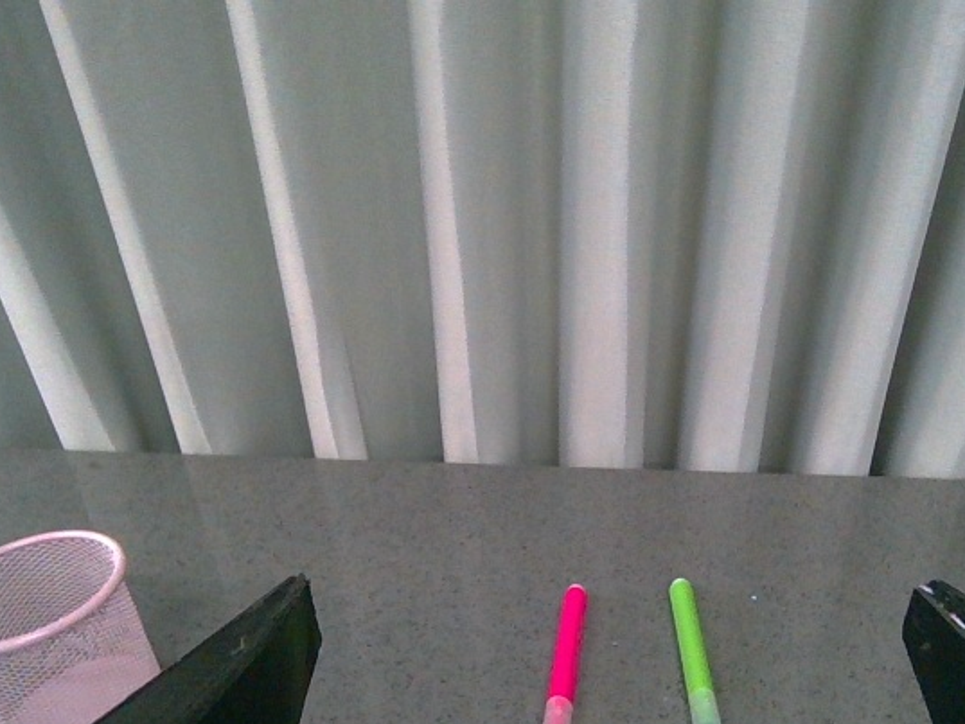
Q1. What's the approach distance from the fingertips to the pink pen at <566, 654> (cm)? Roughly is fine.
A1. About 24 cm, forward only.

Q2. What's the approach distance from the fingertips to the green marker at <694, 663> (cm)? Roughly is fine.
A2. About 23 cm, forward only.

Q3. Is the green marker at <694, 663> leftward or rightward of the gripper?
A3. Pretty sure it's right.

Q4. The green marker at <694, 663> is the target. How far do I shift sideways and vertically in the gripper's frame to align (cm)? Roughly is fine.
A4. The gripper should go 8 cm right and 26 cm down.

